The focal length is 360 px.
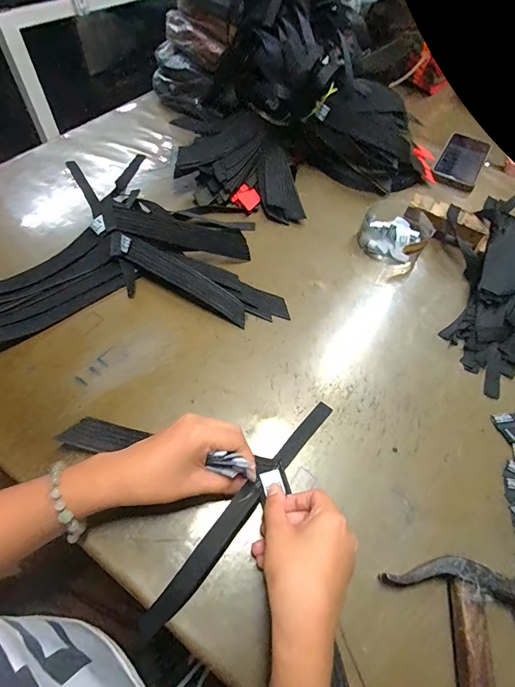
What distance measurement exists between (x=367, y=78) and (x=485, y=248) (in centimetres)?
31.8

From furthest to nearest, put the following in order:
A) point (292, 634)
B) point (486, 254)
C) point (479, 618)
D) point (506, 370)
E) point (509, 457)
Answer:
point (486, 254)
point (506, 370)
point (509, 457)
point (479, 618)
point (292, 634)

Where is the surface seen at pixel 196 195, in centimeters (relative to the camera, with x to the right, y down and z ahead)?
(-9.6, -23.3, 56.0)

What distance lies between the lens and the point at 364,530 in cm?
33.0

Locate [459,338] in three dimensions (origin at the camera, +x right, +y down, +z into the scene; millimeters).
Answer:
(257, -7, 452)

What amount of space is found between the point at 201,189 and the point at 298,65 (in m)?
0.217

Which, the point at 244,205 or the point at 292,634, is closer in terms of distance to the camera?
the point at 292,634

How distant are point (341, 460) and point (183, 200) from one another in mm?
446

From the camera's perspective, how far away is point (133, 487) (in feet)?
0.936

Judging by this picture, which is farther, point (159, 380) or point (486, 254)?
point (486, 254)

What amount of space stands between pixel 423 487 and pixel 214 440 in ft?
0.717

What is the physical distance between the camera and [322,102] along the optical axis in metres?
0.544

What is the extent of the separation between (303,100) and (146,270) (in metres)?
0.351

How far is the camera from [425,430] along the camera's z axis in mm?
386

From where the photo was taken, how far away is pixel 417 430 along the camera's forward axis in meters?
0.386

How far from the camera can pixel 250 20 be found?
50.4 cm

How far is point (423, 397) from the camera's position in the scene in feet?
1.344

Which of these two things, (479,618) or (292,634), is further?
(479,618)

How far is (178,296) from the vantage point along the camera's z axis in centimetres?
45.7

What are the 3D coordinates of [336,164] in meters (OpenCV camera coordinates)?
(0.135, -0.304, 0.603)

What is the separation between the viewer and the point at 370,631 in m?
0.289

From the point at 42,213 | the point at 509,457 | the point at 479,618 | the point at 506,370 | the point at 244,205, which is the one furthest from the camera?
the point at 42,213

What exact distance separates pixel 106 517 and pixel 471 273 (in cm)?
53.8
